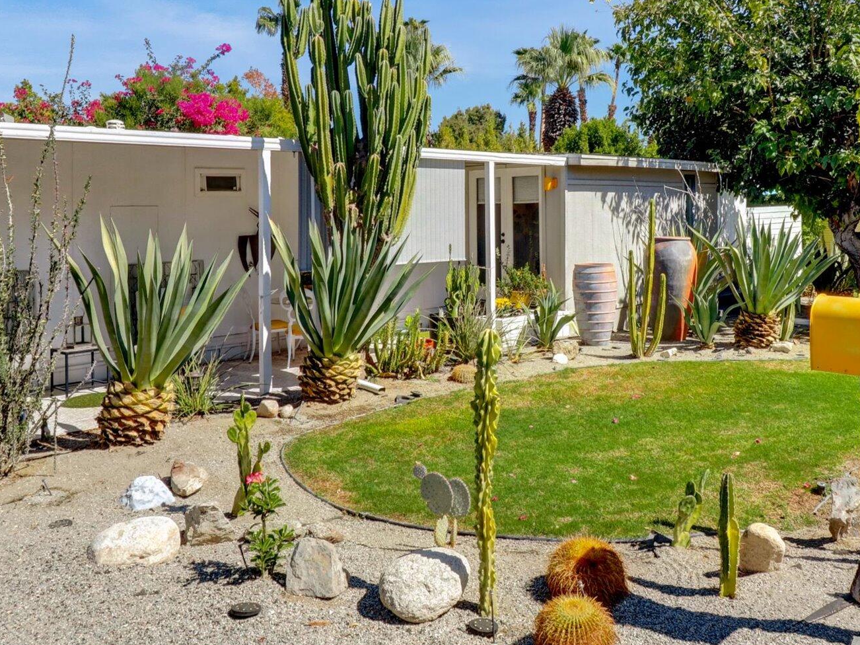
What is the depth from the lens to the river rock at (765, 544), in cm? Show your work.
Edges: (762, 522), (762, 572)
Real size across the line of sight: about 24.3 cm
Size in the image = 572 - 522 = 50 px
Focal length: about 840 px
Distance = focal length * real size / size in the image = 840 * 24.3 / 50 = 408.2 cm
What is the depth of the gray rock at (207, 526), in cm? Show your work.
Edges: (185, 528), (235, 528)
Real size across the line of sight: about 27.6 cm
Size in the image = 235 - 185 = 50 px
Distance = focal length * real size / size in the image = 840 * 27.6 / 50 = 463.7 cm
